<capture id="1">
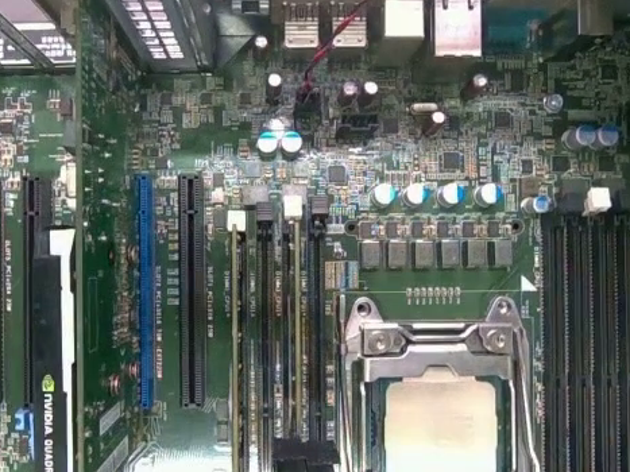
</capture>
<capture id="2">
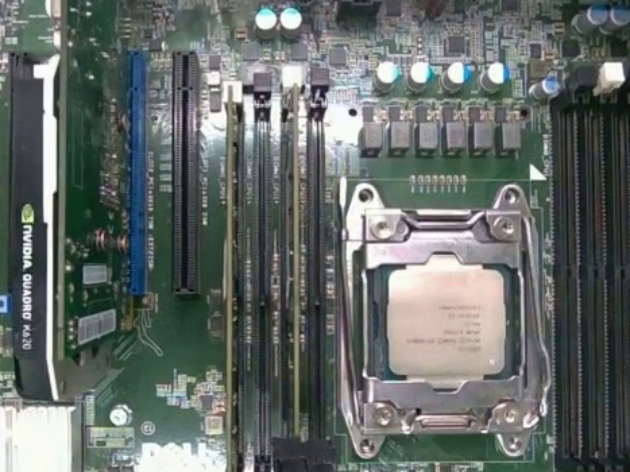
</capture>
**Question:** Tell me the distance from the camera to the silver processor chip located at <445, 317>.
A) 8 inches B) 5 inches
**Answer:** A) 8 inches

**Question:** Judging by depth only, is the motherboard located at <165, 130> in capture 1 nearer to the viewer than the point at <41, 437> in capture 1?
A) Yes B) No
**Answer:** B) No

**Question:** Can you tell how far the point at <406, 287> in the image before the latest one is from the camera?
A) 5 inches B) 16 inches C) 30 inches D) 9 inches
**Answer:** D) 9 inches

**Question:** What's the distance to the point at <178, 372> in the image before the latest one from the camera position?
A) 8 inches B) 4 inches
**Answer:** A) 8 inches

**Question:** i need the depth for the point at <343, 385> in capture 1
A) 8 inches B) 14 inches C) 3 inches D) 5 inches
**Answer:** A) 8 inches

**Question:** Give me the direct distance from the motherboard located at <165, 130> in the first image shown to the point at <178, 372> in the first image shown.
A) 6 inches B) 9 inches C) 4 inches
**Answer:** C) 4 inches

